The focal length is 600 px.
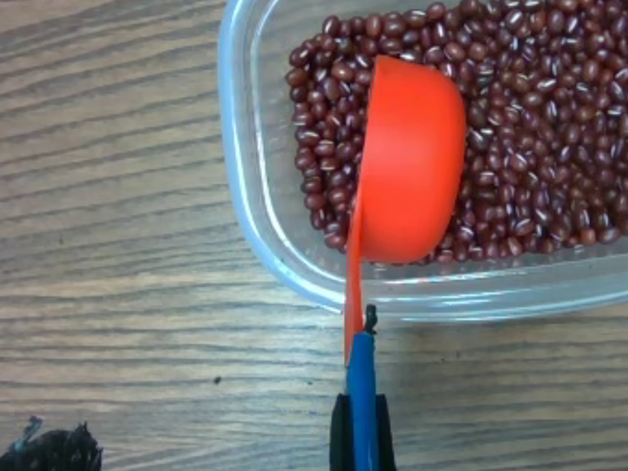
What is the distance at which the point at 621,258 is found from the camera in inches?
6.29

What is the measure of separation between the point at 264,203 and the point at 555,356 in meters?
0.13

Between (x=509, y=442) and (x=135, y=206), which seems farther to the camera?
(x=135, y=206)

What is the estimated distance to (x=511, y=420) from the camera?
0.740ft

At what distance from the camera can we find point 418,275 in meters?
0.20

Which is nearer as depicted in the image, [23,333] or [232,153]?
[232,153]

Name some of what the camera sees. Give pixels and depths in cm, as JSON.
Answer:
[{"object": "beans", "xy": [582, 120], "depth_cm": 19.9}, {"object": "scoop", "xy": [413, 157], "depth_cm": 16.0}]

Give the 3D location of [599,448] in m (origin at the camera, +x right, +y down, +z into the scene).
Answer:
(0.111, 0.083, 0.218)

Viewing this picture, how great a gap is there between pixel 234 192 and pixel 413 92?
0.06 meters

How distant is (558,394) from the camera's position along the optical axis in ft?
0.73

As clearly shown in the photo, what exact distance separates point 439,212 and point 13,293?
0.637 feet

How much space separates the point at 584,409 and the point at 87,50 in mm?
252

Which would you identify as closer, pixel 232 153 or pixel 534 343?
pixel 232 153

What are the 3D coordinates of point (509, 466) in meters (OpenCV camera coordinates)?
(0.077, 0.091, 0.225)

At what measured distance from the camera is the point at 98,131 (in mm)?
265

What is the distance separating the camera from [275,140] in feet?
0.62

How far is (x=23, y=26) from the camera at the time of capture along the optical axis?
274mm

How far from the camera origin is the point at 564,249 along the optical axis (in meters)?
0.20
